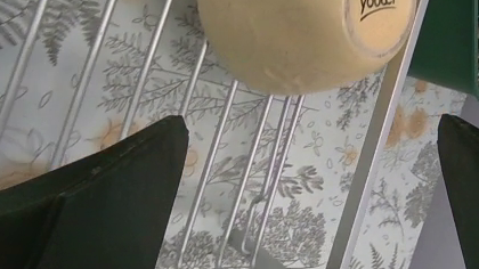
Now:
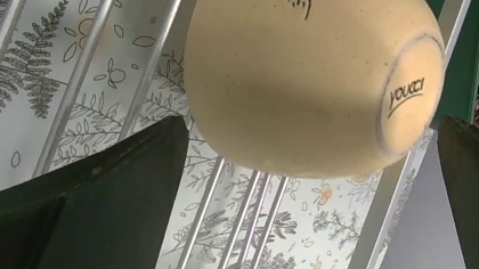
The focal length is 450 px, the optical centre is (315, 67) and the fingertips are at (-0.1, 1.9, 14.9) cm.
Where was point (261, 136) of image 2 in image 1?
[258, 40]
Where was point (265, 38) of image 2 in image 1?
out of view
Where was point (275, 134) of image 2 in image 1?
[268, 37]
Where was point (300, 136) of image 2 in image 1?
[287, 35]
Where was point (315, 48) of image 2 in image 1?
out of view
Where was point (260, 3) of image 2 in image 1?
out of view
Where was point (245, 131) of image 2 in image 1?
[246, 38]
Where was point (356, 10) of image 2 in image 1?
out of view
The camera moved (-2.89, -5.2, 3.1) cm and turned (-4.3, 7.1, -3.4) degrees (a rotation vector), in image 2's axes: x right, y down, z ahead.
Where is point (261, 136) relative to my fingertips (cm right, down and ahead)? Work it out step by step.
In image 1: (258, 40)
Lens distortion: small
Without the rotation = (258, 40) rotated by (4.3, -7.1, 3.4) degrees = (202, 0)
Shift in y = 0 − 136 = -136 px
Pixels from centre = 0 − 67 = -67 px
Depth = (focal length × move down − pixels from centre × move ahead) ÷ shift = (450 × (-5.2) − (-67) × 3.1) ÷ (-136) = (-2340 − (-207.7)) ÷ (-136) = -2132.3 ÷ (-136) = 15.7 cm
Right of the camera = (x − centre x) × depth ÷ focal length = (261 − 315) × 15.7 ÷ 450 = -1.9 cm
Down from the camera = (y − centre y) × depth ÷ focal length = (136 − 67) × 15.7 ÷ 450 = 2.4 cm
Offset = (right, down, depth) − fingertips = (-1.9, 2.4, 15.7) − (-0.1, 1.9, 14.9) = (-1.8, 0.5, 0.8) cm
Would the fingertips close on that exact spot? yes
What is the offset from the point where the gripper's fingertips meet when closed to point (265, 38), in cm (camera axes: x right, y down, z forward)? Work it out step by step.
In image 1: out of view, so can't triangulate
Depth ≈ 14.6 cm
Right of the camera = (x − centre x) × depth ÷ focal length = (265 − 315) × 14.6 ÷ 450 = -1.6 cm
Down from the camera = (y − centre y) × depth ÷ focal length = (38 − 67) × 14.6 ÷ 450 = -0.9 cm
Offset = (right, down, depth) − fingertips = (-1.6, -0.9, 14.6) − (-0.1, 1.9, 14.9) = (-1.5, -2.8, -0.3) cm
Would the fingertips close on that exact spot? no
